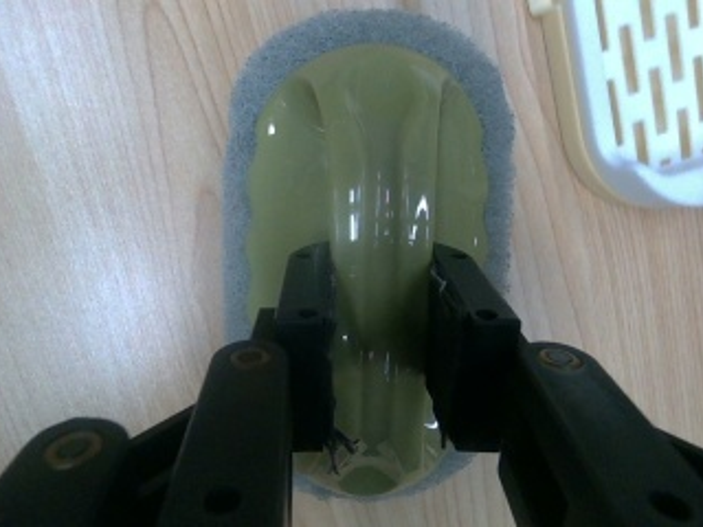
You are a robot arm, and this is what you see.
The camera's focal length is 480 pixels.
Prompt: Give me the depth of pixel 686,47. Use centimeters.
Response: 17 cm

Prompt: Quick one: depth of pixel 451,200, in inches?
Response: 4 in

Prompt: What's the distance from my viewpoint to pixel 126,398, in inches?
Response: 6 in

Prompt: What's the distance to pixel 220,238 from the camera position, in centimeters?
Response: 15 cm

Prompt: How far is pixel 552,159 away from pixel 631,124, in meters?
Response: 0.03 m

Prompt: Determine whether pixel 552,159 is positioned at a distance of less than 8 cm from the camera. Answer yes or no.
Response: no

